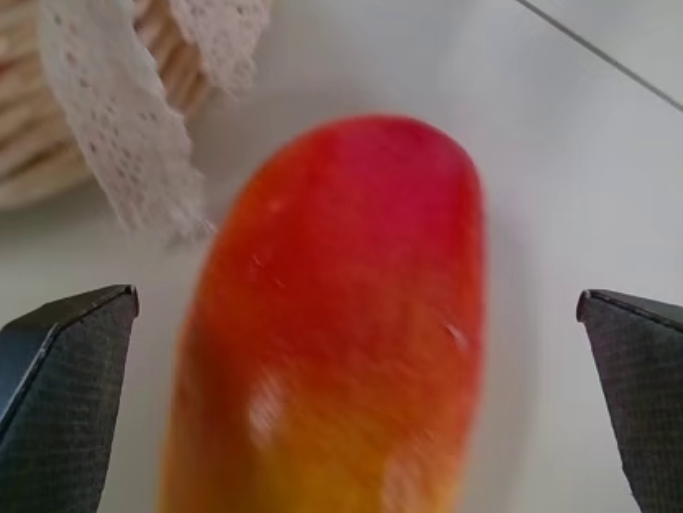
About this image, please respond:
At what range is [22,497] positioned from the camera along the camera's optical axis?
0.06 m

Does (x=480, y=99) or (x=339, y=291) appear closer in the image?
(x=339, y=291)

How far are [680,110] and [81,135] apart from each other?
17.8cm

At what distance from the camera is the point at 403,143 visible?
0.13 metres

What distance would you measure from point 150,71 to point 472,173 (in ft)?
0.23

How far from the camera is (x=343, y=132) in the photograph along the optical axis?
135 mm

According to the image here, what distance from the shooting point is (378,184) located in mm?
126

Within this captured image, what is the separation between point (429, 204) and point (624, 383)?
1.96 inches

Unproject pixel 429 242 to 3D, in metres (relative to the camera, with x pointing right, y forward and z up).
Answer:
(0.016, 0.121, 0.003)

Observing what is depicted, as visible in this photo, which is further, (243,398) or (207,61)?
(207,61)

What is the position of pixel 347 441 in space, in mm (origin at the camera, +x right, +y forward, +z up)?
(1, 100, -29)

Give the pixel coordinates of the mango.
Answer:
[335,372]

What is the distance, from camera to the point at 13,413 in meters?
0.06

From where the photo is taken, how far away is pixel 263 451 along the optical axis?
3.85 inches

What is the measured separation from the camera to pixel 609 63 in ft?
0.70

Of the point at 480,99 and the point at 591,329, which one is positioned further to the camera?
the point at 480,99

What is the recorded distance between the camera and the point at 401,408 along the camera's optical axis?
0.10 m
